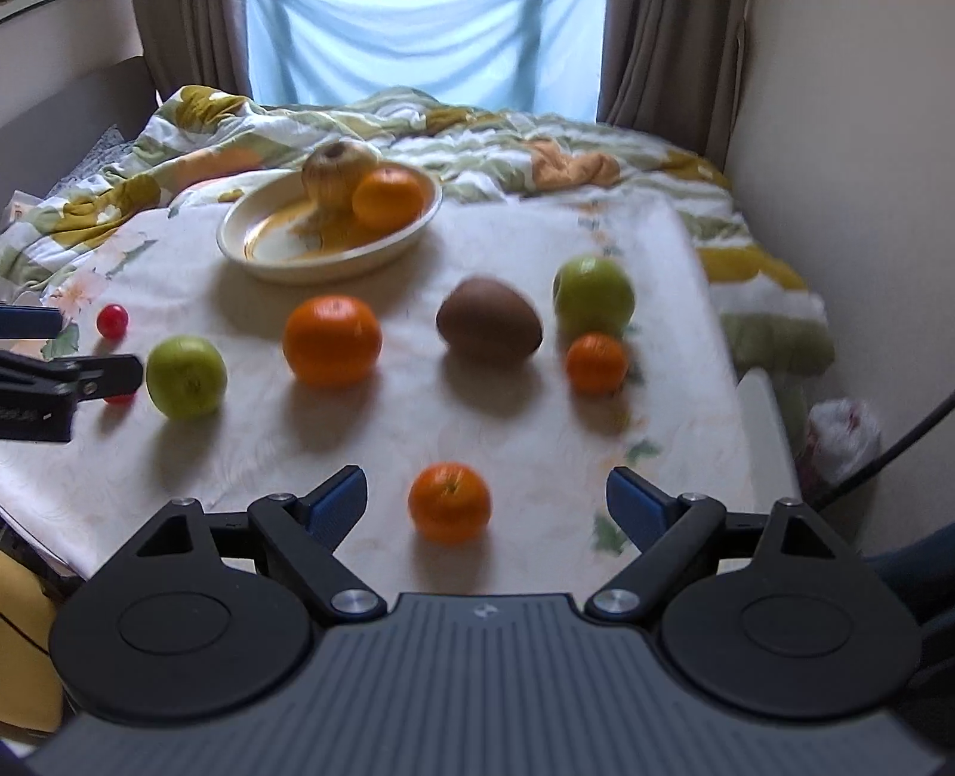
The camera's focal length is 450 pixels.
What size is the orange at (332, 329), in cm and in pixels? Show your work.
Physical size ≈ 5.3 cm
Endpoints: (332, 295), (332, 387)
Size in pixels = 387 - 295 = 92 px
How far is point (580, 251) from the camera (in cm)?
35.8
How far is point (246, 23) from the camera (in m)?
1.038
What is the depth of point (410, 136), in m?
1.043
